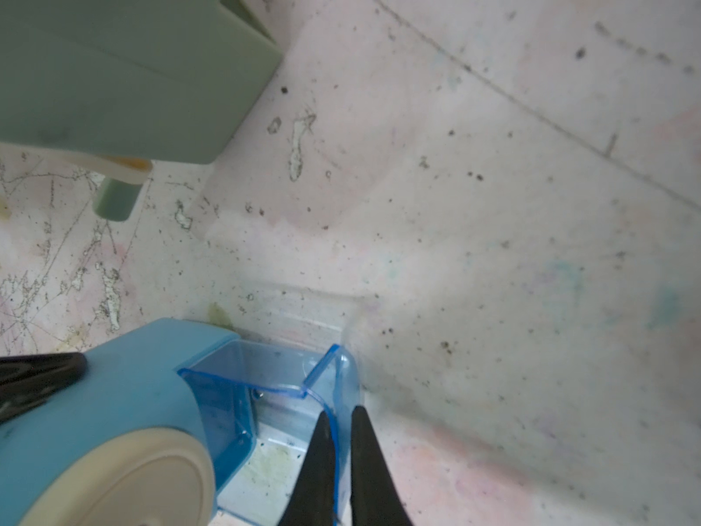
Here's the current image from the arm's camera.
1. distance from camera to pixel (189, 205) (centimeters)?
12.7 centimeters
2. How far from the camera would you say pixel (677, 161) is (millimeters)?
68 millimeters
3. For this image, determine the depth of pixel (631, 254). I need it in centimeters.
7.4 centimeters
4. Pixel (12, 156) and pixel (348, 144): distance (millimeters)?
234 millimeters
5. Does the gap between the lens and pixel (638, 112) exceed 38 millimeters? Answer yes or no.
yes
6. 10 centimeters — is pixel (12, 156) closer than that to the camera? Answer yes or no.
no
